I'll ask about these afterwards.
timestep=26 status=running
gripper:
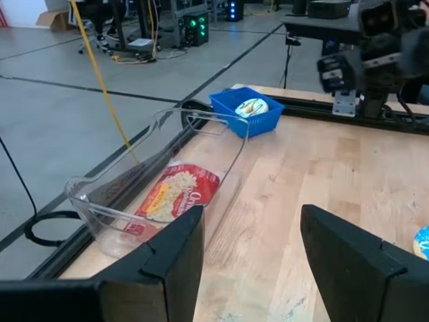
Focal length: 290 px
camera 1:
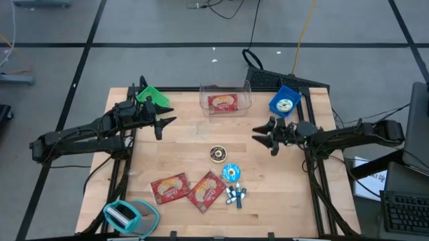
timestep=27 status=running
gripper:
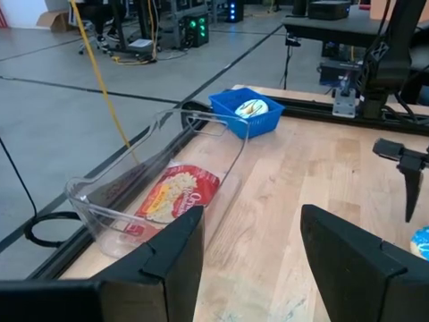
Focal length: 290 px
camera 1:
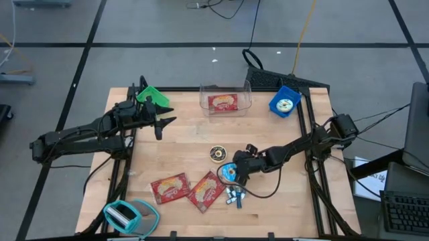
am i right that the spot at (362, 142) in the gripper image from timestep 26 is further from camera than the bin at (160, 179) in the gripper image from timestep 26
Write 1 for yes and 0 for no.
1
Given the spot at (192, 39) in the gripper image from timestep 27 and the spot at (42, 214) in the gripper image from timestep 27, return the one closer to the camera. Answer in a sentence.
In the comparison between the spot at (192, 39) in the gripper image from timestep 27 and the spot at (42, 214) in the gripper image from timestep 27, the closer to the camera is the spot at (42, 214) in the gripper image from timestep 27.
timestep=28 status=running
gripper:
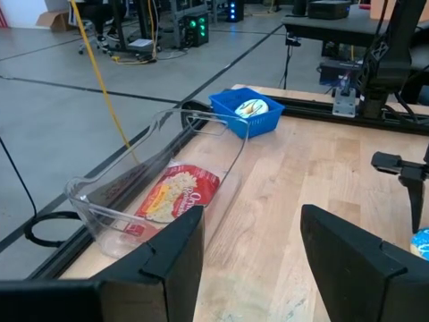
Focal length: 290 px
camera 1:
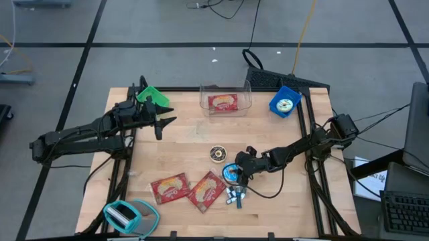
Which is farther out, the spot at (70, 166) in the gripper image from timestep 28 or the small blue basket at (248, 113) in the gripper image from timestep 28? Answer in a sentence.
Between the spot at (70, 166) in the gripper image from timestep 28 and the small blue basket at (248, 113) in the gripper image from timestep 28, the greater distance from the camera belongs to the spot at (70, 166) in the gripper image from timestep 28.
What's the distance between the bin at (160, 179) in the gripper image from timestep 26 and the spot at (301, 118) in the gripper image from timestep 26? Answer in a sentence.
The distance separating the bin at (160, 179) in the gripper image from timestep 26 and the spot at (301, 118) in the gripper image from timestep 26 is roughly 38.5 cm.
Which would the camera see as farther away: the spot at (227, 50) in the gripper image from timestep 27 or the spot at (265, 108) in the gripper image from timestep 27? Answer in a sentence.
Of the spot at (227, 50) in the gripper image from timestep 27 and the spot at (265, 108) in the gripper image from timestep 27, the one sitting further away is the spot at (227, 50) in the gripper image from timestep 27.
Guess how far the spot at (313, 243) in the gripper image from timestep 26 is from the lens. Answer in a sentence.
The z-distance from the camera to the spot at (313, 243) in the gripper image from timestep 26 is 9.1 cm.
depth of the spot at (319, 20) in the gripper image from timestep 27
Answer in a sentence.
The estimated depth of the spot at (319, 20) in the gripper image from timestep 27 from the camera is 103.6 cm.
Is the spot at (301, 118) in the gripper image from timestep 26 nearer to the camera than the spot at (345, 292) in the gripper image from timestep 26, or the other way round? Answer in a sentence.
From the camera's viewpoint, the closer of the spot at (345, 292) in the gripper image from timestep 26 and the spot at (301, 118) in the gripper image from timestep 26 is the spot at (345, 292) in the gripper image from timestep 26.
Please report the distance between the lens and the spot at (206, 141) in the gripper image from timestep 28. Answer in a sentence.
Looking through the camera, the spot at (206, 141) in the gripper image from timestep 28 is about 62.2 cm away.
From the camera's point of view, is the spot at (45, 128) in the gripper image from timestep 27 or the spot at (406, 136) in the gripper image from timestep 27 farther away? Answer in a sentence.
Between the spot at (45, 128) in the gripper image from timestep 27 and the spot at (406, 136) in the gripper image from timestep 27, the one that lies farther from the camera is the spot at (45, 128) in the gripper image from timestep 27.
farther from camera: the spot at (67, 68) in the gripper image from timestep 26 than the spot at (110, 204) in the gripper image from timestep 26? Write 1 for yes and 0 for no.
1
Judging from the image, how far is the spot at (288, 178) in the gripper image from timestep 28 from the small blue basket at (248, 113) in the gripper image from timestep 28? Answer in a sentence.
The vector from the spot at (288, 178) in the gripper image from timestep 28 to the small blue basket at (248, 113) in the gripper image from timestep 28 has a length of 19.2 cm.
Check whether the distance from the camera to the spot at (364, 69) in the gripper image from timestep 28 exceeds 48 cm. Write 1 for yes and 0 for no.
1
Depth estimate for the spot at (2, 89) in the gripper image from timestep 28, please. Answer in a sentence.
The depth at the spot at (2, 89) in the gripper image from timestep 28 is 336.3 cm.
